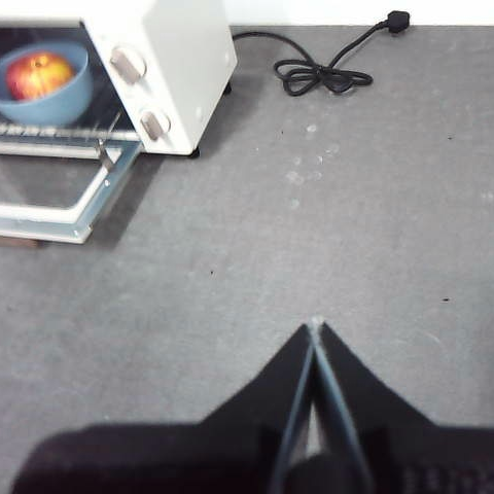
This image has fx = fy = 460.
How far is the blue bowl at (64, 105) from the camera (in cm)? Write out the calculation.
Physical size ≈ 9.7 cm
Edge pixels: (37, 43), (37, 125)
Apparent size = 125 - 43 = 82 px
Distance = focal length * physical size / apparent size = 460 * 9.7 / 82 = 54.4 cm
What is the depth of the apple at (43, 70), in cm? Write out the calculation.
Physical size ≈ 7.0 cm
Edge pixels: (8, 88), (66, 59)
Apparent size = sqrt((66 - 8)^2 + (88 - 59)^2) = 65 px
Distance = focal length * physical size / apparent size = 460 * 7.0 / 65 = 49.5 cm
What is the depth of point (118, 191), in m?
0.593
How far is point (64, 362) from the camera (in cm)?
45.3
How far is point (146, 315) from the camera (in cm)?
47.8
